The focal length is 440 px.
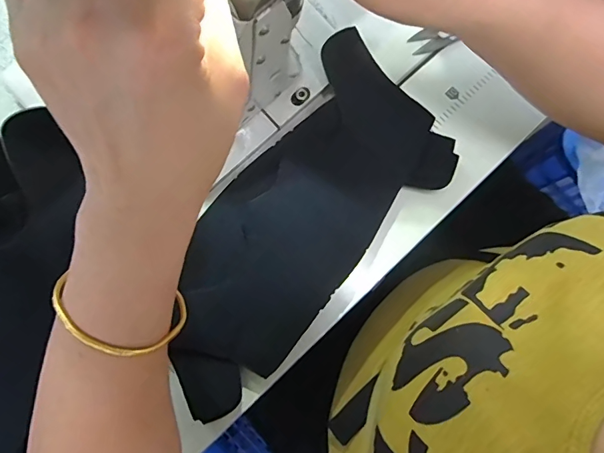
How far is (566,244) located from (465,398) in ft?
0.341

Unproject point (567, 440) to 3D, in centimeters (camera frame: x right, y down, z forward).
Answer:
(11.0, 8.9, 18.2)

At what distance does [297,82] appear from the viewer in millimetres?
380

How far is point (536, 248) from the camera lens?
0.828ft

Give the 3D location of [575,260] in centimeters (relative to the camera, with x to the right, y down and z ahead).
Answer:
(14.3, 1.8, 23.0)

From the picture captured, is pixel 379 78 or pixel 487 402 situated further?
pixel 379 78

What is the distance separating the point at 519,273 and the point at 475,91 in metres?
0.217

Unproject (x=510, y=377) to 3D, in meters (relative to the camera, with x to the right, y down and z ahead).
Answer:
(0.100, 0.072, 0.209)

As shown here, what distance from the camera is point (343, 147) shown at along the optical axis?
0.373 meters

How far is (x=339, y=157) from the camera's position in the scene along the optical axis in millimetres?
369

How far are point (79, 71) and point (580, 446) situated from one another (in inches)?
9.36

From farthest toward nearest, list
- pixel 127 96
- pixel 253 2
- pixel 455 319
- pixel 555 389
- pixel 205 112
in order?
pixel 455 319, pixel 253 2, pixel 555 389, pixel 205 112, pixel 127 96

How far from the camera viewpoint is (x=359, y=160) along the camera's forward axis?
372mm

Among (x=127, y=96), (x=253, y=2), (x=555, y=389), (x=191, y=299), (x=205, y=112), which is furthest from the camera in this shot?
(x=191, y=299)

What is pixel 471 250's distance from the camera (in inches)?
18.49

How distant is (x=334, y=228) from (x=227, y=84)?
197mm

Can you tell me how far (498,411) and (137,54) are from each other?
206 millimetres

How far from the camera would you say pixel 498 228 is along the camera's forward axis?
463 millimetres

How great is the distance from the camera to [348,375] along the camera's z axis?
0.454m

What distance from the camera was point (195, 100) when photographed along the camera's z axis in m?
0.164

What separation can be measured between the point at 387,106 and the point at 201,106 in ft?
0.793

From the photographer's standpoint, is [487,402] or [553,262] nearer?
[487,402]

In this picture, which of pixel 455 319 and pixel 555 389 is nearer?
pixel 555 389
